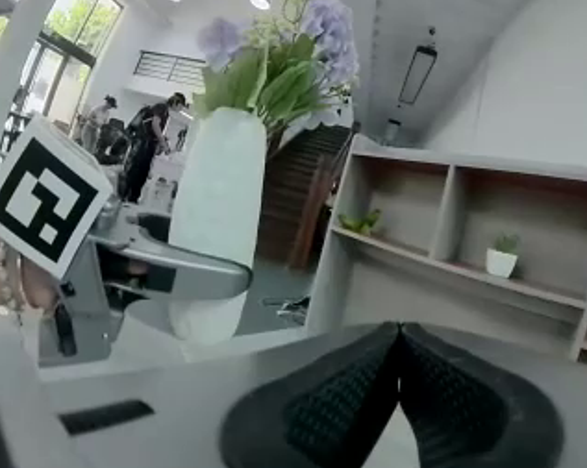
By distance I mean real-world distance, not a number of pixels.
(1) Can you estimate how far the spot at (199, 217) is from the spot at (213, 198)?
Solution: approx. 1.9 cm
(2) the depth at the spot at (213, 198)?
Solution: approx. 22.4 cm
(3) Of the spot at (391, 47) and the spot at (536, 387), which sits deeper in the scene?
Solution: the spot at (391, 47)
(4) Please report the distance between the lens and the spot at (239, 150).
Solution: approx. 22.2 cm
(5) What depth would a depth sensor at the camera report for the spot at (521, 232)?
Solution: approx. 47.0 cm
